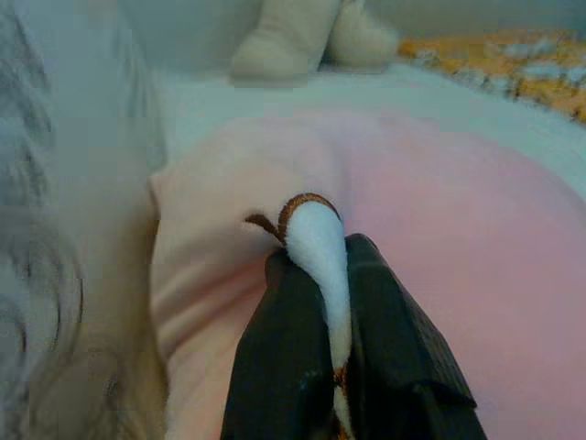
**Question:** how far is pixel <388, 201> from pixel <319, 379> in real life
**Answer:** Estimated: 97 mm.

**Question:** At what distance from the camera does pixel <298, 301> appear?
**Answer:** Maybe 66 mm.

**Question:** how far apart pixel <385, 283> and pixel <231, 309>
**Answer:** It's about 63 mm.

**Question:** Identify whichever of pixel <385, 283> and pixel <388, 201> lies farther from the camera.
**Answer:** That's pixel <388, 201>.

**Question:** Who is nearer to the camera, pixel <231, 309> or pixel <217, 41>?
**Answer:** I'd say pixel <231, 309>.

